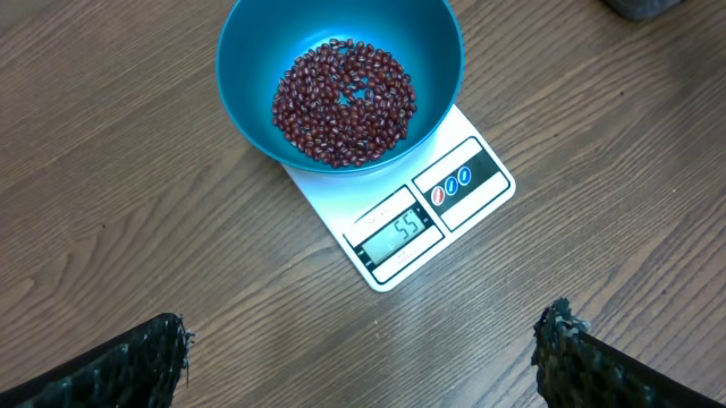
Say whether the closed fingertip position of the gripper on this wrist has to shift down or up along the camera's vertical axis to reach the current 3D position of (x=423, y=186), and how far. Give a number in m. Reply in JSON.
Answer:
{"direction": "up", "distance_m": 0.049}

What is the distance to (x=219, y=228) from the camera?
329 millimetres

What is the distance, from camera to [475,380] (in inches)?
11.74

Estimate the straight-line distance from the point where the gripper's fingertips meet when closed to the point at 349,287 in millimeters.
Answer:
224

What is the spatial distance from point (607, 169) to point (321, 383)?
312 millimetres

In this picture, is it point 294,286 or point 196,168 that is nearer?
point 294,286

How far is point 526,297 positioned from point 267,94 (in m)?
0.274

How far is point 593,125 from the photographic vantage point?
1.110ft

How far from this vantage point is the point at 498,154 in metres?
0.336

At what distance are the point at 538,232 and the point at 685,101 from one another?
0.193 meters

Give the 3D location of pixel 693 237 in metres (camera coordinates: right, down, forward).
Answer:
(0.285, 0.028, 0.315)

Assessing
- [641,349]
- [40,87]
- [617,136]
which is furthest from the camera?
[40,87]

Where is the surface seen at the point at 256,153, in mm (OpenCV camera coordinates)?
(-100, -48, 343)

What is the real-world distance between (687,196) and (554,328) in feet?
1.106

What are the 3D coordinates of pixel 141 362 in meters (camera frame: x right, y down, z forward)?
(-0.048, 0.034, 0.078)

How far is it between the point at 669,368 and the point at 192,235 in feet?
1.368

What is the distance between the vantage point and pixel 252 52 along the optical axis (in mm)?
279

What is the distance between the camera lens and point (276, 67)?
30.4 centimetres

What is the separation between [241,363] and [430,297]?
168mm

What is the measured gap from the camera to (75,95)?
36.2 centimetres

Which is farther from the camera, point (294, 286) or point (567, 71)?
point (567, 71)

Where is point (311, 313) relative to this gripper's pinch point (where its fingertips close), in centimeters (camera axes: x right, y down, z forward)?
(-4.4, 5.8, 21.7)

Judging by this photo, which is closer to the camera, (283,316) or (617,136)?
(283,316)

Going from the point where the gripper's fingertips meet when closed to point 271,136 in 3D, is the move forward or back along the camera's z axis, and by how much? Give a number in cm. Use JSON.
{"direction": "forward", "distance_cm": 19.0}

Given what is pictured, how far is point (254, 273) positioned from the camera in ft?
1.051

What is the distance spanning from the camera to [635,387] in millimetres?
63

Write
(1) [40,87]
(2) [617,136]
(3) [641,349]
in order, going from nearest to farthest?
(3) [641,349] < (2) [617,136] < (1) [40,87]
